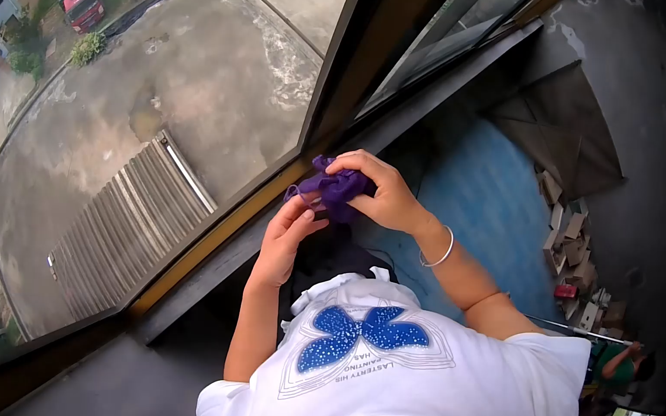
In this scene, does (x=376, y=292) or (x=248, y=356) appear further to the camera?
(x=376, y=292)

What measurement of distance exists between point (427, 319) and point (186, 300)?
23.98 inches

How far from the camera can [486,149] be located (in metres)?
1.817

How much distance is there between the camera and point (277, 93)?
518.3 cm

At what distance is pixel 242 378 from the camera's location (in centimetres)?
32.2

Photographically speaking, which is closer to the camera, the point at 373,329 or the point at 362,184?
the point at 373,329

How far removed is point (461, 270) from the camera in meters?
0.362

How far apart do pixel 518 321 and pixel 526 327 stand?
0.078ft

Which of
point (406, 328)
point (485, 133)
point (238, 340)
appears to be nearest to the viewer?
point (406, 328)

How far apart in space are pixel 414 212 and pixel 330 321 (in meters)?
0.176

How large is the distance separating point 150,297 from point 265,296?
0.458 meters

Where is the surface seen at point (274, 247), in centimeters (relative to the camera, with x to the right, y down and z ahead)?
(-7.4, 5.0, 33.2)

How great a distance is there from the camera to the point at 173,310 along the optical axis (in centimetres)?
58.6

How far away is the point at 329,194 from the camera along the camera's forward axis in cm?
32.7

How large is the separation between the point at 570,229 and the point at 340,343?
9.642 ft

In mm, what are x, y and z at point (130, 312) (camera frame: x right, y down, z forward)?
(-542, 282, 523)

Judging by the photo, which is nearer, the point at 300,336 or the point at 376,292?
the point at 300,336

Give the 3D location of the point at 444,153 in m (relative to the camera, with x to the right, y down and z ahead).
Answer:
(0.742, -0.362, 1.647)

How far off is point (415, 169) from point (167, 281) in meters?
1.445

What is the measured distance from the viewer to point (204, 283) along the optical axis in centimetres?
62.4

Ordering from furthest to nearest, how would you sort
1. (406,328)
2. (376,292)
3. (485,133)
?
(485,133), (376,292), (406,328)

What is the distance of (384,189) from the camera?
318mm

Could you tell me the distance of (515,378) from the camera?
15.9cm
